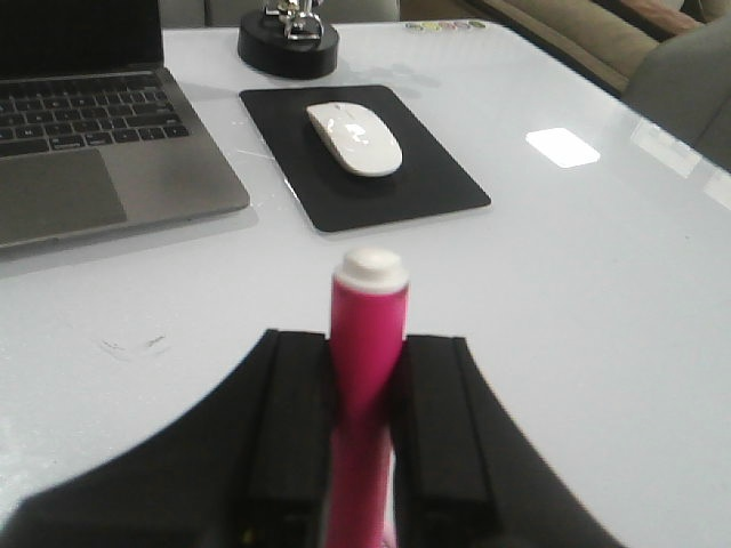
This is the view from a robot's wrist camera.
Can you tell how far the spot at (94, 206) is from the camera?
36.9 centimeters
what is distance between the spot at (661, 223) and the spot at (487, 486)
50.6 centimeters
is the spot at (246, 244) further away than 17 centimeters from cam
yep
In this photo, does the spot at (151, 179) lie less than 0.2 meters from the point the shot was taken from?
nope
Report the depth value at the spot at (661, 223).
51.0 centimeters
